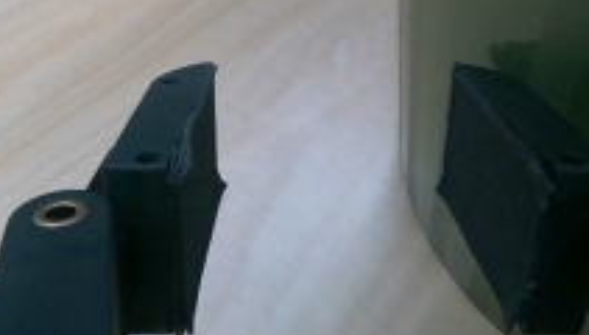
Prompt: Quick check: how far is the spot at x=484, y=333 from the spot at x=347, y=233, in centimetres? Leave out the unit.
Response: 4.4

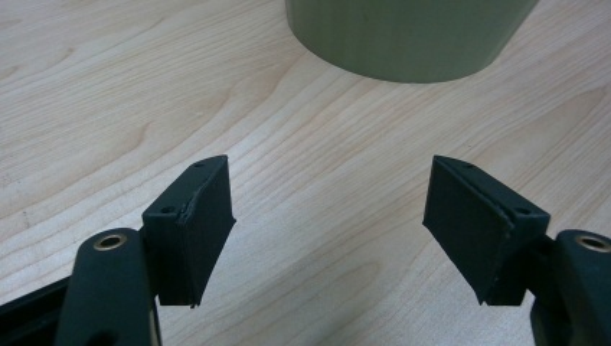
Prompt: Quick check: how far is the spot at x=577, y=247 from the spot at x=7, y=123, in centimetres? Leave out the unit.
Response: 24.9

